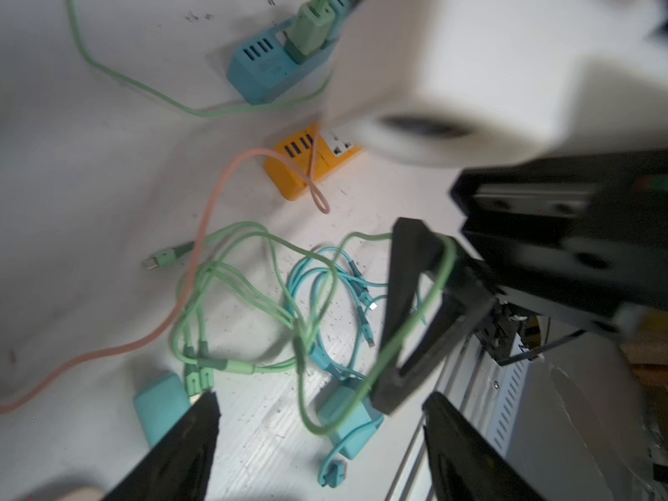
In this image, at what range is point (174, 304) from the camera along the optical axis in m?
0.212

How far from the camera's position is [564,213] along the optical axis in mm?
96

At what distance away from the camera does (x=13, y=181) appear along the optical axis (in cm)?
17.7

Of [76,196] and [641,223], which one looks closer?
[641,223]

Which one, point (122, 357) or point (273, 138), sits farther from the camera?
point (273, 138)

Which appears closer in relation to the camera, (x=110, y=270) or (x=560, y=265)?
(x=560, y=265)

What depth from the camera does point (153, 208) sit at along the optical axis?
0.719 ft

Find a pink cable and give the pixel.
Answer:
(210,208)

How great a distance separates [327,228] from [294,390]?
15.2cm

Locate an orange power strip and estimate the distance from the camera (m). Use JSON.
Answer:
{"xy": [303, 162], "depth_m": 0.273}

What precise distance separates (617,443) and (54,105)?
0.879 meters

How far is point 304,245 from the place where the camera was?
286 mm

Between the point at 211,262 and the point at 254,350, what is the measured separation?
79mm

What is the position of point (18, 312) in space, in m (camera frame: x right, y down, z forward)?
(-0.196, 0.036, 0.165)

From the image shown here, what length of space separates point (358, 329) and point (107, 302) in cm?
21.7

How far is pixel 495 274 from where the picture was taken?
0.140m

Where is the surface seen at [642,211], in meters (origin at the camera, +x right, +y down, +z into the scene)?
(0.075, -0.009, 0.073)

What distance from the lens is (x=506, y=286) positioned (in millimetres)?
135

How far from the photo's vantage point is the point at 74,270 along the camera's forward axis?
0.604 feet

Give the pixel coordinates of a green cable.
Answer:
(451,264)
